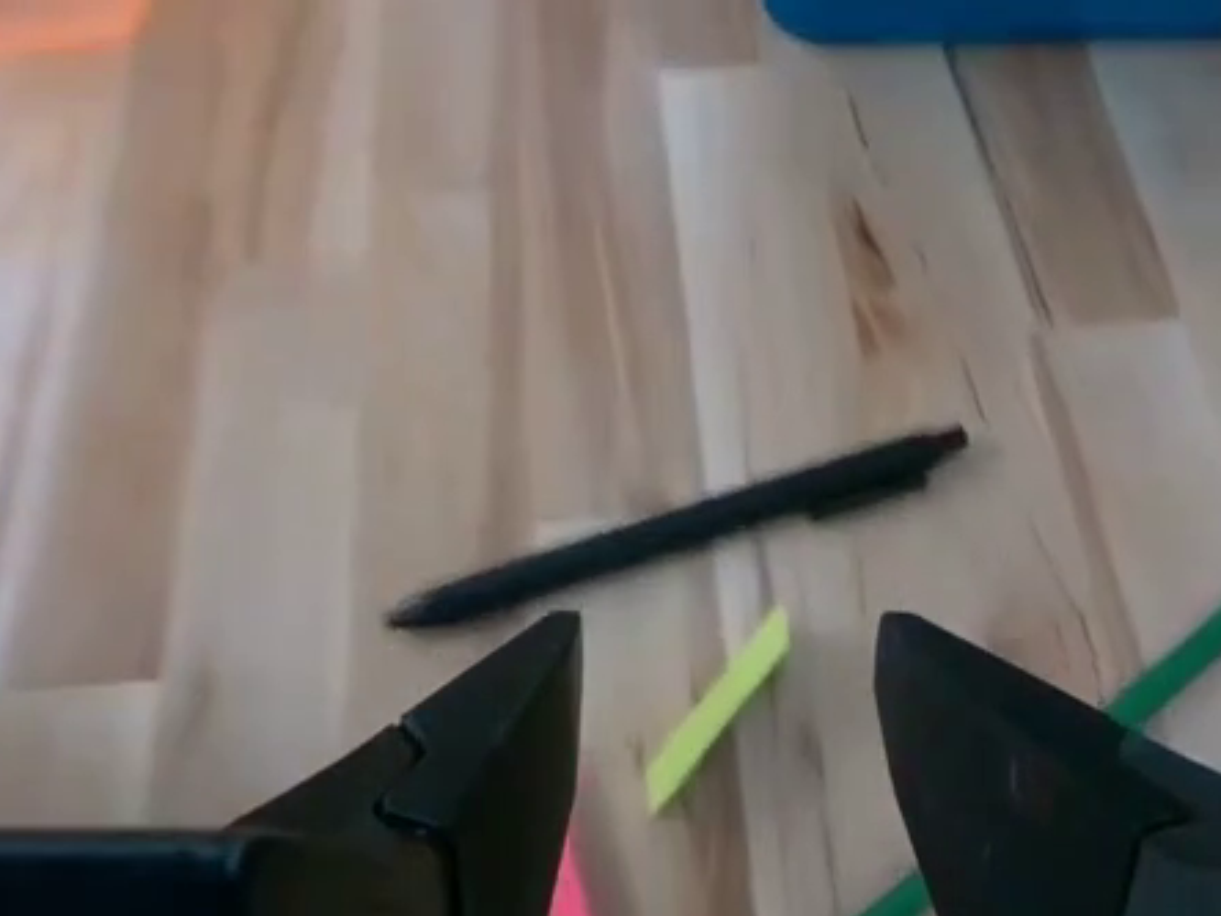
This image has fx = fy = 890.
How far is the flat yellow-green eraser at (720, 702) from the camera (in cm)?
18.5
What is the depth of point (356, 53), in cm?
28.2
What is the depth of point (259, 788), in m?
0.200
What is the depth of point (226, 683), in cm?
20.9
